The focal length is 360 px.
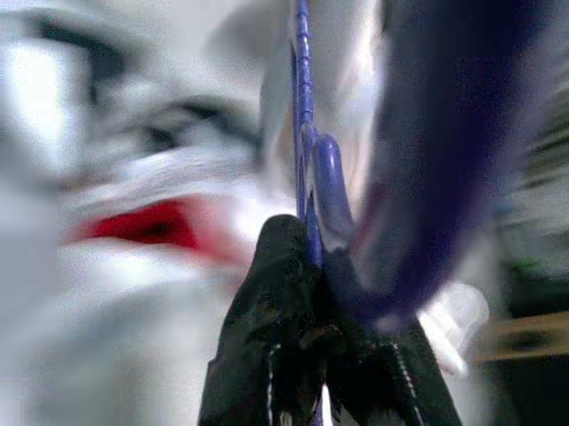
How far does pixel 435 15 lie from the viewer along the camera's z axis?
0.05 meters

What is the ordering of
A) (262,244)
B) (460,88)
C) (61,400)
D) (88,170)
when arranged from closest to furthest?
(460,88)
(262,244)
(61,400)
(88,170)

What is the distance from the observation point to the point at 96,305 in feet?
0.48

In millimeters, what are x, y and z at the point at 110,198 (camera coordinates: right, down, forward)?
(-88, -6, 183)

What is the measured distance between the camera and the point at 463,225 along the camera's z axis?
0.06 m

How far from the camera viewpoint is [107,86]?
190mm

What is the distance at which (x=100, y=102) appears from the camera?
0.18 metres

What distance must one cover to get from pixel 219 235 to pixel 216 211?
0.044ft

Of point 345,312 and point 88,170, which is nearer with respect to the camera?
point 345,312

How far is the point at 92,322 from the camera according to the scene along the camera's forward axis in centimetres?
14.2

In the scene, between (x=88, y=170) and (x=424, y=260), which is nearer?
(x=424, y=260)

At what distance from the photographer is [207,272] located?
0.17 meters

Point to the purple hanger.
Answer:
(311, 169)

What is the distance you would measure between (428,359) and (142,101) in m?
0.20

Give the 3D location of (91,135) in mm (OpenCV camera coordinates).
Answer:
(-96, -37, 179)

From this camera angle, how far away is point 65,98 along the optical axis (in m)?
0.17

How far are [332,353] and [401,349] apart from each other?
12 millimetres

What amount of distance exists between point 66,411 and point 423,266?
0.435ft
